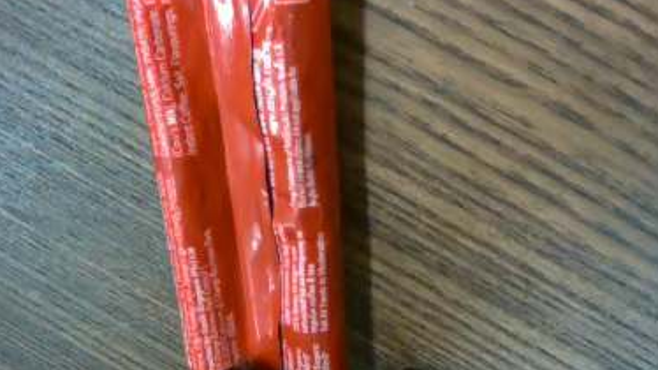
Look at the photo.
**Question:** Find the depth of point column 74, row 136. Use centimeters.
**Answer:** 9.7 cm

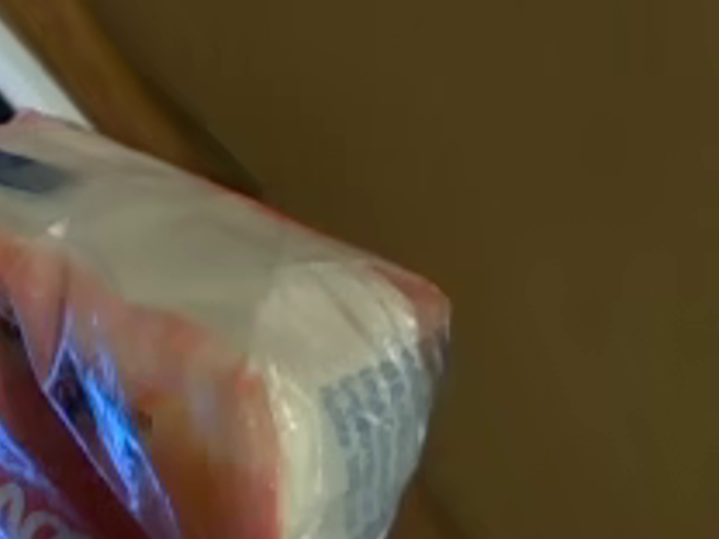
**Question:** Find the depth of point column 703, row 129. Use centimeters.
**Answer:** 24.1 cm

